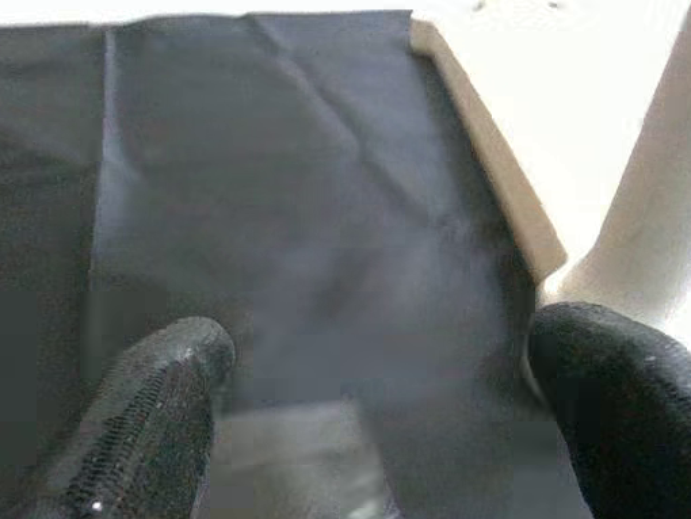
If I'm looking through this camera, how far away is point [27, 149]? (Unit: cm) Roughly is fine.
36 cm, roughly.

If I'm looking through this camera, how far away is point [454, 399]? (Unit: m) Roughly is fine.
Roughly 0.21 m.

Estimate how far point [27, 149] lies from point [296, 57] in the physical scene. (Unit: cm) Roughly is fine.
About 28 cm apart.

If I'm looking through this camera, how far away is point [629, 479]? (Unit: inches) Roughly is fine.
Approximately 3 in.

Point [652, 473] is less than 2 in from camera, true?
no

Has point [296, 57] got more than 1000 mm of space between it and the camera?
no

